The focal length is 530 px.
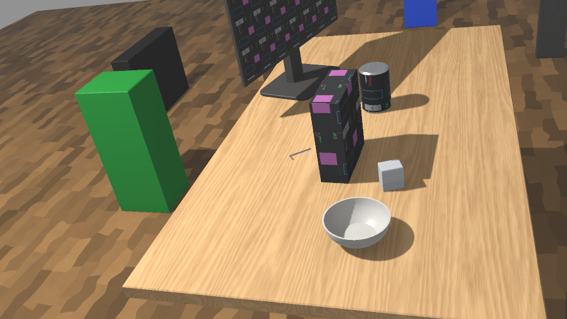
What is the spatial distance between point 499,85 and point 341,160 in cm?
55.2

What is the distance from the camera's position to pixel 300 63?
157.1 cm

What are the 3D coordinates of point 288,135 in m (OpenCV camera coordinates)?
(0.013, -0.059, 1.317)

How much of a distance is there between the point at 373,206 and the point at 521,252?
0.256m

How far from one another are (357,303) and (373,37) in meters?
1.171

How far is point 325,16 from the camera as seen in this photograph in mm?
1625

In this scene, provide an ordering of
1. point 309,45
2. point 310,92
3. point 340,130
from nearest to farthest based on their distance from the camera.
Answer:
1. point 340,130
2. point 310,92
3. point 309,45

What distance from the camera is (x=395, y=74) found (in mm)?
1518

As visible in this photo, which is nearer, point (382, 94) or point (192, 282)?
point (192, 282)

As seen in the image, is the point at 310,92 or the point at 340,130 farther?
the point at 310,92

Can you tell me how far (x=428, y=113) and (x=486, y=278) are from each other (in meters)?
0.554

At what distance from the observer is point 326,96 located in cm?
103.9

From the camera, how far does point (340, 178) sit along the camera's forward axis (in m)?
1.100

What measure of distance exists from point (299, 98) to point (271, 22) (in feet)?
0.712

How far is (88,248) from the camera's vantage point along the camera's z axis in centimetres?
223.9

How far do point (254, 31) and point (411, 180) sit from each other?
1.840 feet

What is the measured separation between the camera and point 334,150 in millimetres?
1068

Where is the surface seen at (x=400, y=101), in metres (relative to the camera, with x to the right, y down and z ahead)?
(0.302, -0.149, 1.372)

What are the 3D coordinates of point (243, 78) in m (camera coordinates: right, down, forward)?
(-0.099, -0.204, 1.341)

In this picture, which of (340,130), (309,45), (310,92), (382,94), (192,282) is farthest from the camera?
(309,45)

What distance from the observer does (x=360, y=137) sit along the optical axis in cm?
118.3

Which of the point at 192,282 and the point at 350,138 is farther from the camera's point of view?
the point at 350,138

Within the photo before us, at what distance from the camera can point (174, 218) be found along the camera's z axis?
3.606 ft
